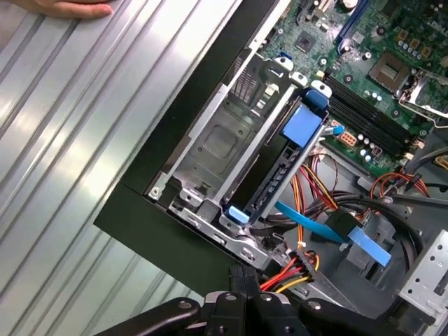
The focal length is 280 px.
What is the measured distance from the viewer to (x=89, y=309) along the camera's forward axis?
36.2cm

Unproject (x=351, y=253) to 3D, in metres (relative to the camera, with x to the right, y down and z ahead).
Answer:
(0.143, 0.092, 0.309)

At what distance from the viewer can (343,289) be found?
0.319 meters

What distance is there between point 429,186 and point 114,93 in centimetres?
43.1

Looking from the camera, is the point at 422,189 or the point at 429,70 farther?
the point at 429,70

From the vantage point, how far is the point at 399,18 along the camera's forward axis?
13.61 inches

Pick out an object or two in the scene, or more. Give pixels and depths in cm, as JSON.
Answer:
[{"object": "silver cage wall", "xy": [225, 139], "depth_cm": 36.0}]

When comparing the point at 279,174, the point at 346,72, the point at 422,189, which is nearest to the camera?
the point at 279,174

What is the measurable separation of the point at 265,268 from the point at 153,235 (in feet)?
0.271

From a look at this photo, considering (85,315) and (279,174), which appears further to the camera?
(85,315)

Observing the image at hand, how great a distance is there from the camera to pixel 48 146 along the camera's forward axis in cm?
35.9

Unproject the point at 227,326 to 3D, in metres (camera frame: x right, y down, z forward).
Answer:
(0.001, 0.049, 0.086)

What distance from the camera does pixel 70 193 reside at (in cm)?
36.1

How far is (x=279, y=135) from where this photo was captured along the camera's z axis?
210 millimetres

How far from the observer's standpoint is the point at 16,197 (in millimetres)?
358

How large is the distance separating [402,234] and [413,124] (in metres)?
0.161

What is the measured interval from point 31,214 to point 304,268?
0.351 metres

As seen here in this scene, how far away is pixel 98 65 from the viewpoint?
1.178 ft
